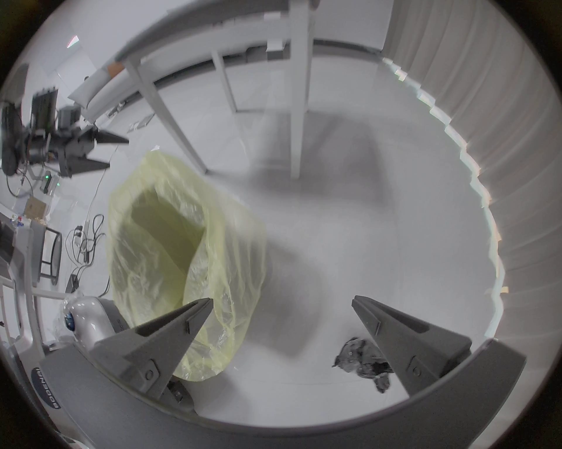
Say whether the spot at <287, 204> is located less than 11 inches from the camera that shot this. Yes or no? -> no
From the camera's point of view, is the spot at <231, 110> more than 10 inches away? Yes or no? -> yes
how much farther is the spot at <278, 105> compared to the spot at <309, 167>
A rough figure will do. Reply in plain English. -> Roughly 5 inches.
what depth is the spot at <380, 183> at
A rough figure will do. Reply in plain English. -> It's roughly 17 inches from the lens.
How much distance separates the camera from the spot at <305, 268>? A rough figure will do. Reply in plain English. -> Around 15 inches.
